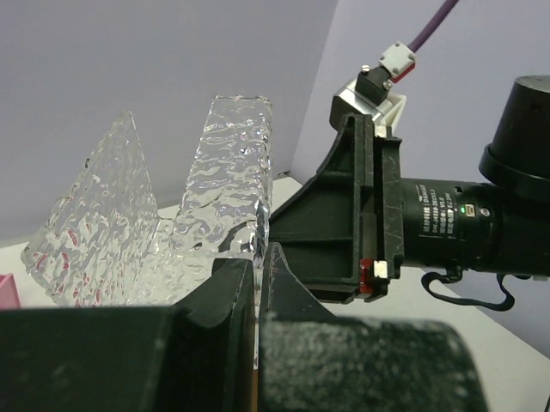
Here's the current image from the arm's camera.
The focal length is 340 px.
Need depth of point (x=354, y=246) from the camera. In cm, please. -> 17.2
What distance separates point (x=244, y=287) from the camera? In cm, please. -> 9.1
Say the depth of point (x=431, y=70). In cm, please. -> 66.8
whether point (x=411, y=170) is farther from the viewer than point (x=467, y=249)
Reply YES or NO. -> YES
